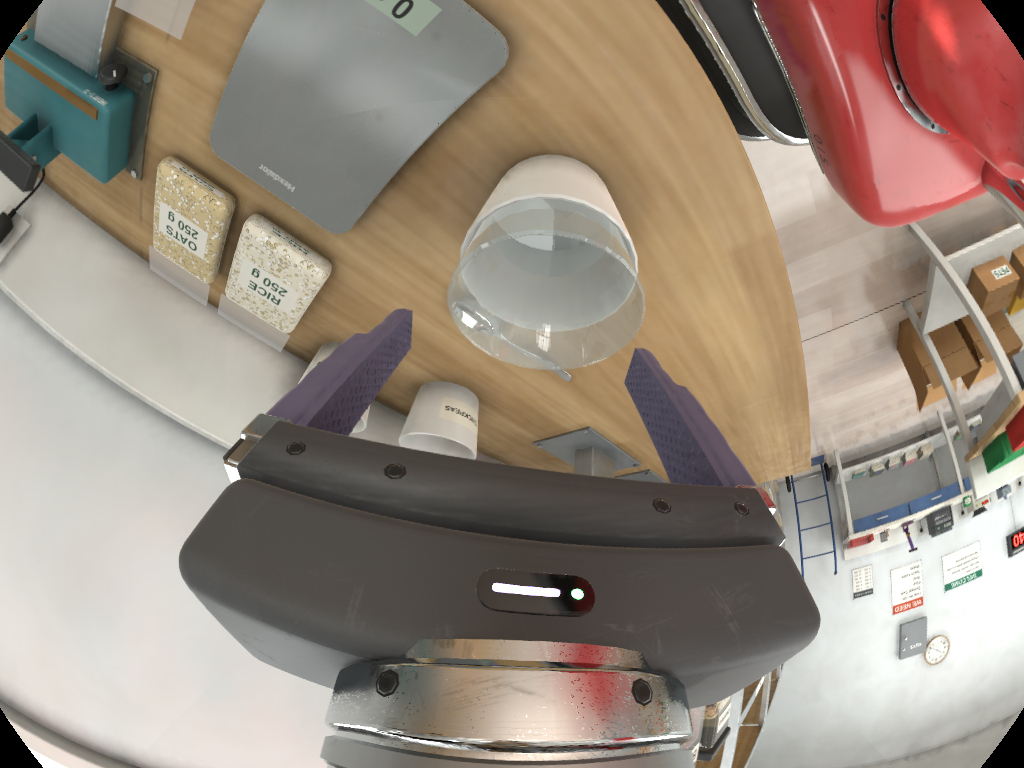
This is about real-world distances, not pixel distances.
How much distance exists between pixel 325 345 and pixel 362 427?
0.406ft

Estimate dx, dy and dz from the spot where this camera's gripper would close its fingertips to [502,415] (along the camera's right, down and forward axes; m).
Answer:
(-0.021, 0.071, 0.364)

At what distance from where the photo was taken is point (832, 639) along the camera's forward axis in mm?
1909

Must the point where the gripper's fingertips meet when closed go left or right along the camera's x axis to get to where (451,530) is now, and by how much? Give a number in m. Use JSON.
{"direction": "left", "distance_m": 0.017}

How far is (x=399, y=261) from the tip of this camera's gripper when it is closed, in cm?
19.3

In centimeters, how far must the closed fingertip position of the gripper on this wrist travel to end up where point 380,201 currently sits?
19.0

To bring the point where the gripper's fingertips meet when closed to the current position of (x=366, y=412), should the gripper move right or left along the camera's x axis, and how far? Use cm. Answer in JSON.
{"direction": "left", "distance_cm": 19.7}

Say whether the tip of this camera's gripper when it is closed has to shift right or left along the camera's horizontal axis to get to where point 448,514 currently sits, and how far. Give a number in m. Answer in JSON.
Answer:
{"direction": "left", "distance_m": 0.018}

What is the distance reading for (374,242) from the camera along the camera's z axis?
1.015ft

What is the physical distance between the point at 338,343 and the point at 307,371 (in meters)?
0.057

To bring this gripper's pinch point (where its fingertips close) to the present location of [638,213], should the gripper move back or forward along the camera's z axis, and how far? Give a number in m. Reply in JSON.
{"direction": "forward", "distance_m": 0.051}

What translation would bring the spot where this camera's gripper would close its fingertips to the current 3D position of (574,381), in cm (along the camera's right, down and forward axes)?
(7.5, 1.8, 26.2)

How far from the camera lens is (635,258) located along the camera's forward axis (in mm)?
199

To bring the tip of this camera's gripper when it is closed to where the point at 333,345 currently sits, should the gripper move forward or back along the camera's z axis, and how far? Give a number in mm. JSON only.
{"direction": "forward", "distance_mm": 240}

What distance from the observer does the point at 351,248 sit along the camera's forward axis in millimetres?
316

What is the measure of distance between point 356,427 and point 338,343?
12.2cm

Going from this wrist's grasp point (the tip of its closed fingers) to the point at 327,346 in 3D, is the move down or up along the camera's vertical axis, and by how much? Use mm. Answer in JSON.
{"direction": "up", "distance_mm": 29}

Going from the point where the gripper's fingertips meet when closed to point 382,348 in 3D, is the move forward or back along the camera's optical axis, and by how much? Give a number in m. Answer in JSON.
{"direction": "back", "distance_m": 0.052}

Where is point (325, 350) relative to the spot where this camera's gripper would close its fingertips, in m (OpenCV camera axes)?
(-0.255, -0.023, 0.236)

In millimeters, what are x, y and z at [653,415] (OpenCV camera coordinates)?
(68, 15, 165)
